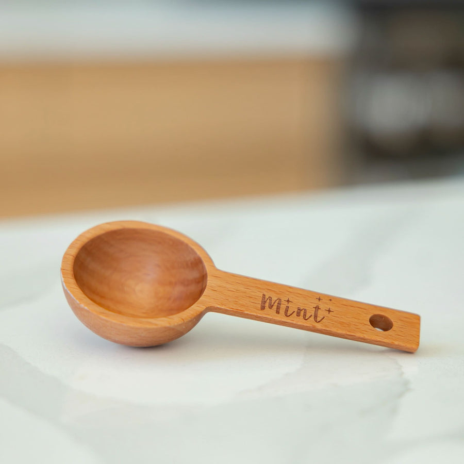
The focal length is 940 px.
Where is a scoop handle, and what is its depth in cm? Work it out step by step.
Location: (311, 312)
Endpoints: (206, 288), (418, 335)
Span in the image = sqrt((418 - 206)^2 + (335 - 288)^2) = 217 px
Physical span ≈ 6.2 cm
Distance from the camera = focal length * physical span / span in the image = 940 * 6.2 / 217 = 26.9 cm
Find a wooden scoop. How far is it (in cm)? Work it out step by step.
Location: (190, 287)
Endpoints: (61, 267), (417, 331)
Span in the image = sqrt((417 - 61)^2 + (331 - 267)^2) = 362 px
Physical span ≈ 10.5 cm
Distance from the camera = focal length * physical span / span in the image = 940 * 10.5 / 362 = 27.3 cm
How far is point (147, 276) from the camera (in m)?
0.286
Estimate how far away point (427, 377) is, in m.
0.259
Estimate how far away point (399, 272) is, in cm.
33.7
